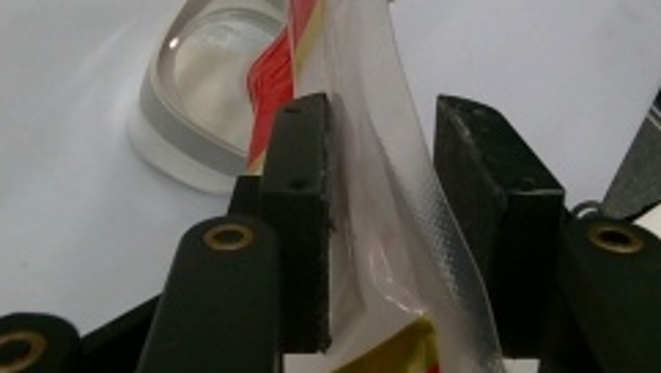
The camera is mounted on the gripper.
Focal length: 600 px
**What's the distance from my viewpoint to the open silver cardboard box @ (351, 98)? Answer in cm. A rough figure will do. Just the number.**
can't see any open silver cardboard box

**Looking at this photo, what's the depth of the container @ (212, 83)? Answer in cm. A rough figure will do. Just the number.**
25

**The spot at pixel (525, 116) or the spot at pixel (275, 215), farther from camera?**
spot at pixel (525, 116)

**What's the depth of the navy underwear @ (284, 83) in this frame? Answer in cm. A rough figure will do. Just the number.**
not in view

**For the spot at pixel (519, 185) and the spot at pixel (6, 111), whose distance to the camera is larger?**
spot at pixel (6, 111)

